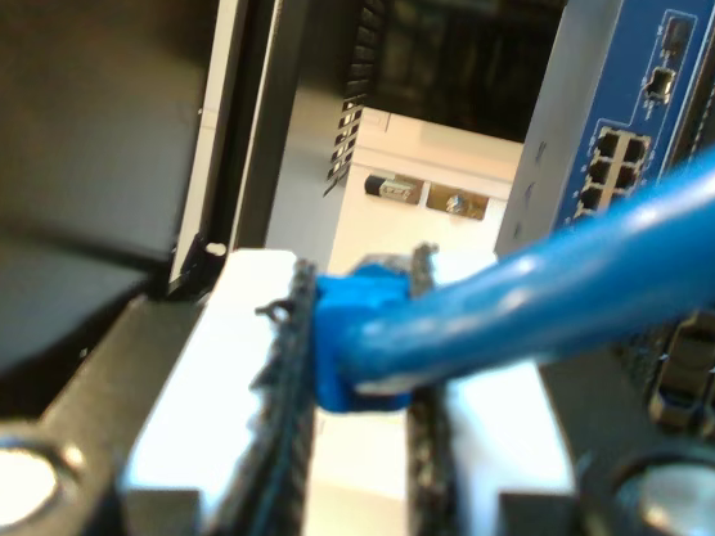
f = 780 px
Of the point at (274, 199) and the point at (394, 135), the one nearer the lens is the point at (274, 199).
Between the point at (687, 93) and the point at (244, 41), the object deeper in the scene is the point at (244, 41).
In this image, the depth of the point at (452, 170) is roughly 317.9cm.
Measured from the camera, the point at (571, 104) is 45.4cm away.
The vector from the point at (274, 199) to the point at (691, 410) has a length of 25.5cm.
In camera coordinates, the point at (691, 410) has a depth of 42.5cm.
